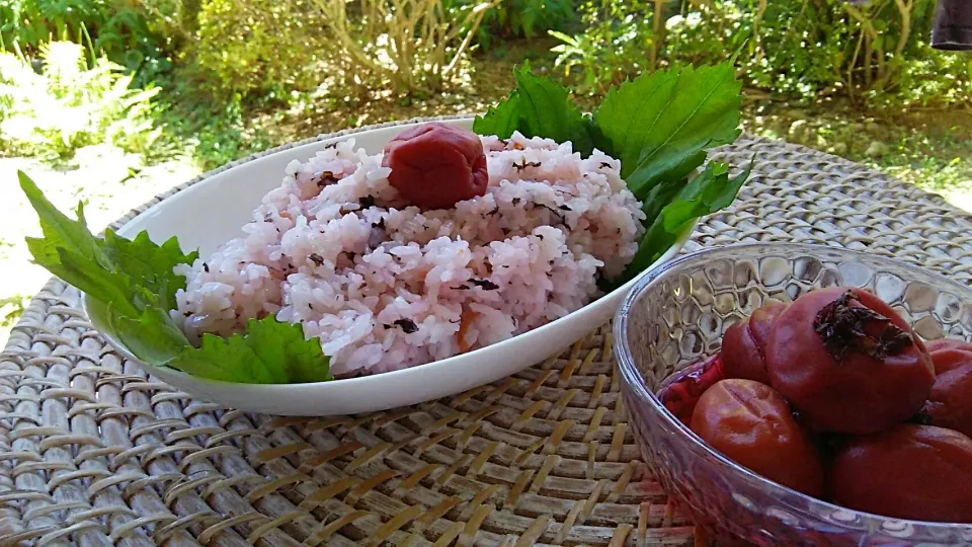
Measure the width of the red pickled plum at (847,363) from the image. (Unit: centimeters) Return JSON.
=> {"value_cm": 3.8}
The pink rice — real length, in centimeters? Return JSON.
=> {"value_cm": 16.5}
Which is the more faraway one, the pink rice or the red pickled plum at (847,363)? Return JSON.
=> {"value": "pink rice"}
